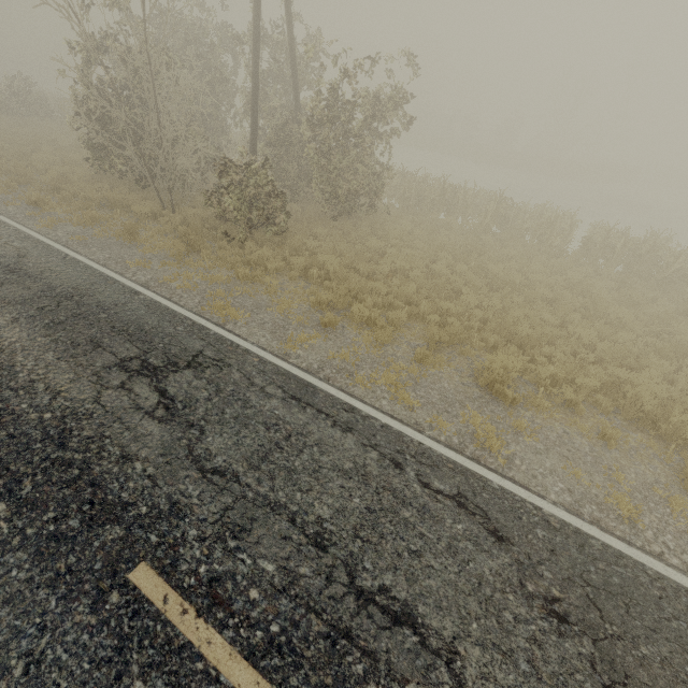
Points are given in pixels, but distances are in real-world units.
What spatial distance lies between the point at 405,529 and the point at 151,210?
13140mm

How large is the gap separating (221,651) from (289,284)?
26.1 feet

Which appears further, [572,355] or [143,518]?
[572,355]

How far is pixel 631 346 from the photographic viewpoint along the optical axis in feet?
29.5

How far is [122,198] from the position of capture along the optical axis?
43.5 feet

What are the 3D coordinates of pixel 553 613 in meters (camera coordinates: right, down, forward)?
(2.31, 2.97, 3.79)

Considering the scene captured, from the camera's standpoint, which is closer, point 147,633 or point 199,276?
point 147,633

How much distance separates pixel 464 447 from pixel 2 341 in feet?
26.8

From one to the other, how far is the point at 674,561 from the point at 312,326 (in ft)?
23.4

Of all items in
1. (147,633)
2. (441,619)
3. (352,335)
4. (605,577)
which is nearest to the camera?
(147,633)

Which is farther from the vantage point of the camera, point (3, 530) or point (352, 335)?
point (352, 335)

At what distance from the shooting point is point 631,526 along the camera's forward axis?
501 centimetres

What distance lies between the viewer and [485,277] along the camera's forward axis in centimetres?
1215

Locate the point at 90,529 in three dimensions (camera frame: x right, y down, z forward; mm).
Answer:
(-2809, 2057, 3816)

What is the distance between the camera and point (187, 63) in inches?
638

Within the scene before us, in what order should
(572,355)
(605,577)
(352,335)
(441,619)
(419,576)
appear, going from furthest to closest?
1. (572,355)
2. (352,335)
3. (605,577)
4. (419,576)
5. (441,619)

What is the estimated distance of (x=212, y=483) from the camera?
14.6 feet

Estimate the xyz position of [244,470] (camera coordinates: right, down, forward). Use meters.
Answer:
(-1.34, 1.71, 4.65)

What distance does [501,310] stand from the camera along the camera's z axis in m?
10.2

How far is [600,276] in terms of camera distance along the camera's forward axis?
42.6 ft

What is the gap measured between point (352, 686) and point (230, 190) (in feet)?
38.9

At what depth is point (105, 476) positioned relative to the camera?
14.2ft
